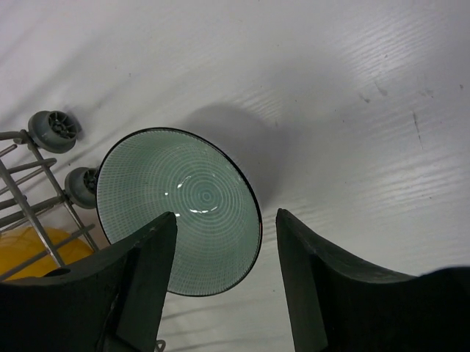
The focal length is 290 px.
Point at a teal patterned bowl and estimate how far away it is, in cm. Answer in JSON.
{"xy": [157, 171], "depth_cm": 20.8}
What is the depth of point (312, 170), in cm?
20.1
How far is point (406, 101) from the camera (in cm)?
17.3
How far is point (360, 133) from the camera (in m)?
0.185
